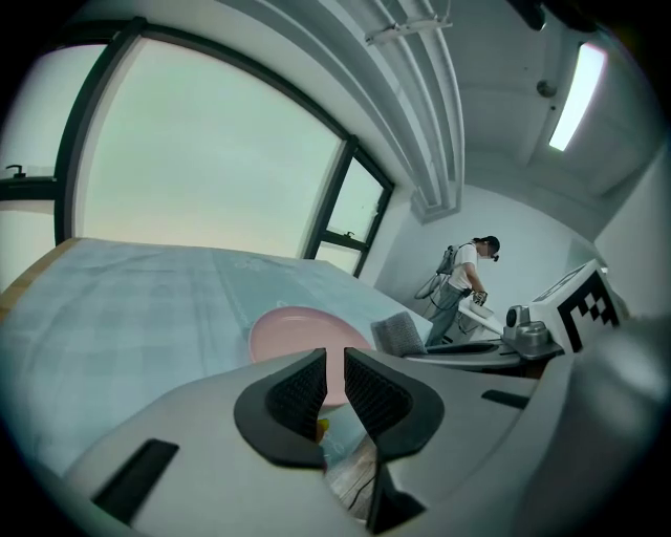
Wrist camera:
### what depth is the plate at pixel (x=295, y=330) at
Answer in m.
I'd estimate 0.335 metres.

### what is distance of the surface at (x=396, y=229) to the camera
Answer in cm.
Roughly 180.7 centimetres.

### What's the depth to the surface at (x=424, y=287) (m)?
Somewhere near 1.797 metres.

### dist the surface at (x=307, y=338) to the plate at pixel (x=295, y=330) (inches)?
That's roughly 1.3 inches.

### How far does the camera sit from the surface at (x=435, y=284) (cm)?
Depth: 172.3 centimetres.

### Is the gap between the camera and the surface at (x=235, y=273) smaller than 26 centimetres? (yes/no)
no

